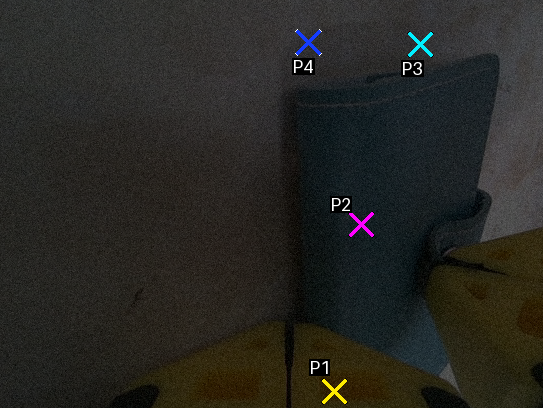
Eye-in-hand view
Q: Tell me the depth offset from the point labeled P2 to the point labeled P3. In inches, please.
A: Around 0.9 in
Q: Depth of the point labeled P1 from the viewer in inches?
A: Around 2.8 in
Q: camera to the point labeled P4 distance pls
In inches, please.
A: Around 3.1 in
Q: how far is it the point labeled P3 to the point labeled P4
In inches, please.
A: Around 1.7 in
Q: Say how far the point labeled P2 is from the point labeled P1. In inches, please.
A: Around 1.2 in
